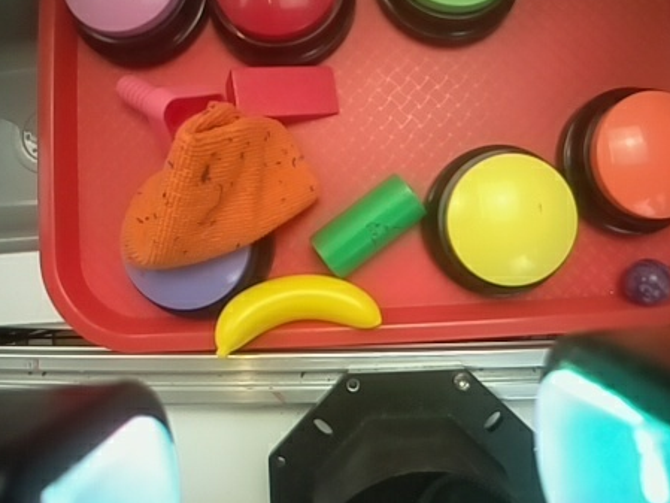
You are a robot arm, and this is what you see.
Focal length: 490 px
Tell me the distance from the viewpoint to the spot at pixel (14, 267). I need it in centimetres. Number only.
29.6
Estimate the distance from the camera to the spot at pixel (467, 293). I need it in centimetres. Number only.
28.6
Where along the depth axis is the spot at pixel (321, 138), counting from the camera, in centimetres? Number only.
28.9
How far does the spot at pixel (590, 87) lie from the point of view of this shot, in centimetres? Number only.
28.7
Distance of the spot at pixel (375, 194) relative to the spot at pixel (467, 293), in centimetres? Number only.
8.1
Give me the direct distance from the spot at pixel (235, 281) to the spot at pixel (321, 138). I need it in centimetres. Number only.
9.7
